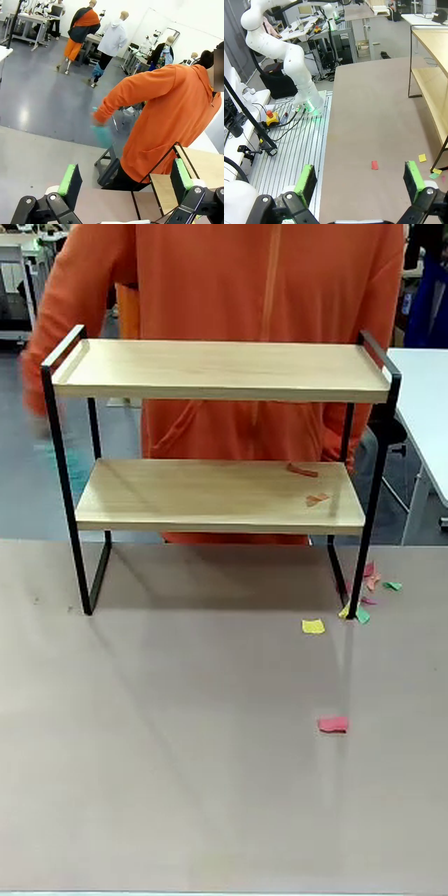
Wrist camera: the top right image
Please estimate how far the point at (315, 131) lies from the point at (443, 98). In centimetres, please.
about 70.1 cm
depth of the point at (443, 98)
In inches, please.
about 18.8 in
